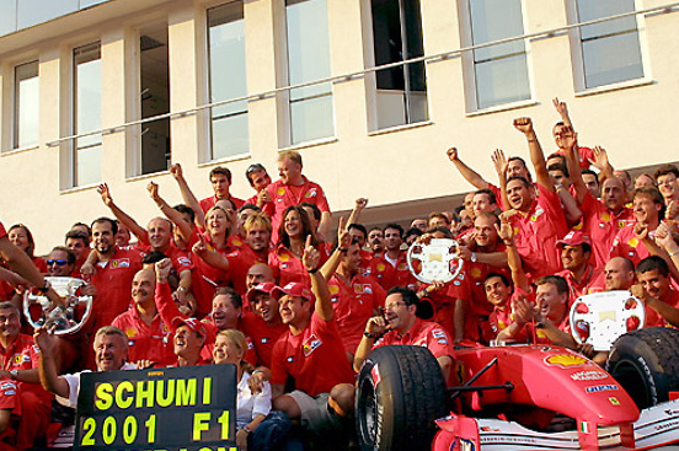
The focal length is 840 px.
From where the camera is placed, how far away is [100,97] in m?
15.6

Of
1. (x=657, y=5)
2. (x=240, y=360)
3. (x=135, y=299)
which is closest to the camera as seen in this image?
(x=240, y=360)

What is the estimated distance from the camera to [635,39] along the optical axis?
1148cm

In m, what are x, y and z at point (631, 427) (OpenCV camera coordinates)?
(1.45, 1.00, 4.28)

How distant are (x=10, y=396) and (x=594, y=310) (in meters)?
4.27

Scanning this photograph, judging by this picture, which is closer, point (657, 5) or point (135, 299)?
point (135, 299)

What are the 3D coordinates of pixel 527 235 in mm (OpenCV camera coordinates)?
(1652, 86, 7533)

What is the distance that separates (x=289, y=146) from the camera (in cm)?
1365

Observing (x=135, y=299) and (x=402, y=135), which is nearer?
(x=135, y=299)

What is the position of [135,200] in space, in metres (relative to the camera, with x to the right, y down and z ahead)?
(-3.56, -0.43, 14.62)

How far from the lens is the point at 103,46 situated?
15.4m

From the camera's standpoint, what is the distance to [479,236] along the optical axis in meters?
7.44

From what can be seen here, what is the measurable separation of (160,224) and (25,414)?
2445mm

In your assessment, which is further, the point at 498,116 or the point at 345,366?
the point at 498,116

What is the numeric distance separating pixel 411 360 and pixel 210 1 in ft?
37.0

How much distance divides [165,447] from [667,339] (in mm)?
3104

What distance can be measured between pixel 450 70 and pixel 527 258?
5.62 metres

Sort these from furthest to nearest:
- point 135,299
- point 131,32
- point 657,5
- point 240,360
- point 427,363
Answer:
point 131,32
point 657,5
point 135,299
point 240,360
point 427,363

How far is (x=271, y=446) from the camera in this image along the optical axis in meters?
5.50

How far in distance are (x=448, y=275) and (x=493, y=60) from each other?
6174 millimetres

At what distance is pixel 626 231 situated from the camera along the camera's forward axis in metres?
6.96

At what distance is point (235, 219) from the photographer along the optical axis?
8360 millimetres

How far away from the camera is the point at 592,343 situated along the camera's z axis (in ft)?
19.3
